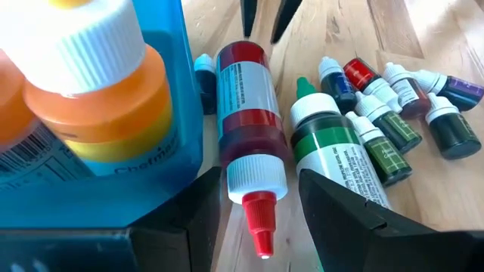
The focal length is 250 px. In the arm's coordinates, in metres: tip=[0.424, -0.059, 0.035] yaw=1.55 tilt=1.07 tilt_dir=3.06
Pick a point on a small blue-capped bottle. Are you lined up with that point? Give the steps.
Small blue-capped bottle: at (205, 78)
Going straight down, the gripper lands at: (266, 180)
Offset right in the picture ~ -0.036 m
Offset up in the picture ~ 0.078 m
Picture right, in the arm's axes = (cos(yaw), sin(yaw)) = (cos(1.55), sin(1.55)) = (0.021, 1.000)
Picture up, in the arm's axes = (-sin(yaw), cos(yaw)) = (-1.000, 0.021)
Move = offset right * picture right + offset up * picture up = -0.036 * (0.021, 1.000) + 0.078 * (-1.000, 0.021) = (-0.079, -0.034) m
Target = tip + move = (0.424, -0.059) + (-0.079, -0.034) = (0.345, -0.093) m
Distance to move = sqrt((-0.079)**2 + (-0.034)**2) = 0.086 m
Lined up (within 0.02 m)? 0.086 >= 0.02, so no
